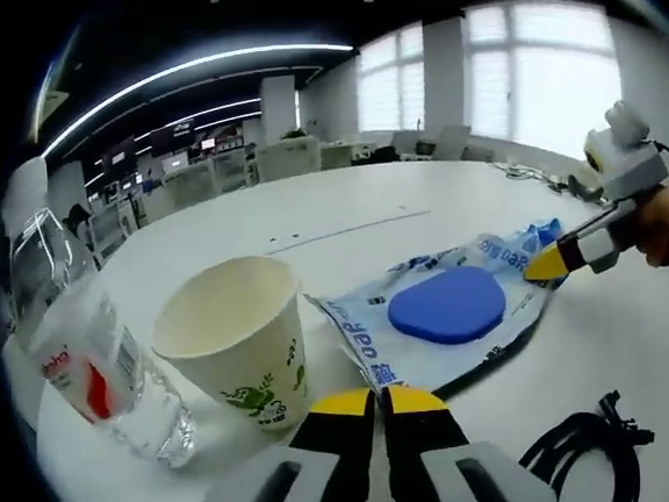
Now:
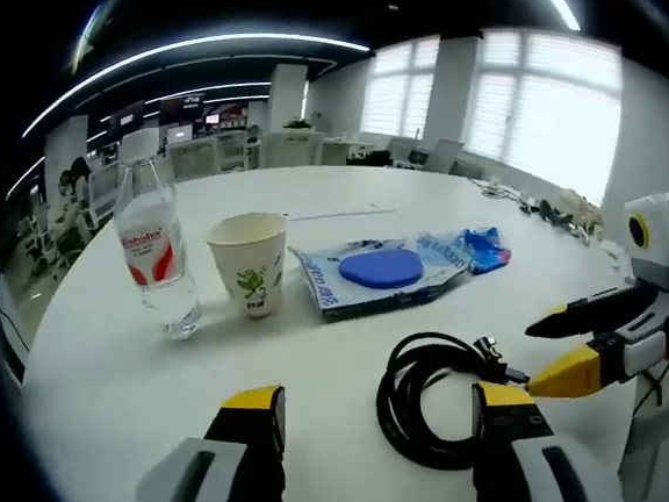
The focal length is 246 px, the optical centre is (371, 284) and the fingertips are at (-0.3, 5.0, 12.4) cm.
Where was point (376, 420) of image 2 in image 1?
out of view
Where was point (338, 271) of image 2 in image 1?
[389, 321]
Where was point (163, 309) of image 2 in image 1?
[136, 441]
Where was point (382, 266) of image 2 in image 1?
[452, 304]
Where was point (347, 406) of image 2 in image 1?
out of view
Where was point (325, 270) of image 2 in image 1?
[371, 325]
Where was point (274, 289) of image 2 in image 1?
[297, 394]
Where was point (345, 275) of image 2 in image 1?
[402, 328]
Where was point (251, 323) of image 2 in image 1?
[272, 438]
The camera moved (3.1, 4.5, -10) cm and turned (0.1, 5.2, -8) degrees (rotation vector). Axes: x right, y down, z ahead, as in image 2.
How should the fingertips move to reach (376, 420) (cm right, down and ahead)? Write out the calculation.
Match in image 1: out of view, so can't triangulate
Estimated depth: about 15.2 cm
Right of the camera: about 0.4 cm
Down from the camera: about 9.4 cm
Offset = (right, down, depth) - fingertips = (0.4, 9.4, 15.2) - (-0.3, 5.0, 12.4) = (0.7, 4.4, 2.8) cm
If I closed now, would that point be between the fingertips? no
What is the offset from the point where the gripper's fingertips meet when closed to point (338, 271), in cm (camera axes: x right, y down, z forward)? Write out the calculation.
Match in image 1: (389, 321)
Lens distortion: small
Without the rotation = (389, 321) rotated by (-0.1, -5.2, 8) degrees = (361, 322)
Shift in y = 322 - 271 = 51 px
Pixels from centre = 322 - 284 = 38 px
Depth = (focal length * move down - pixels from centre * move ahead) / shift = (246 * 4.5 - 38 * (-10)) / 51 = (1107 - (-380)) / 51 = 1487 / 51 = 29.2 cm
Right of the camera = (x - centre x) * depth / focal length = (338 - 371) * 29.2 / 246 = -3.9 cm
Down from the camera = (y - centre y) * depth / focal length = (271 - 284) * 29.2 / 246 = -1.5 cm
Offset = (right, down, depth) - fingertips = (-3.9, -1.5, 29.2) - (-0.3, 5.0, 12.4) = (-3.6, -6.5, 16.8) cm
If I closed now, would that point be between the fingertips? no
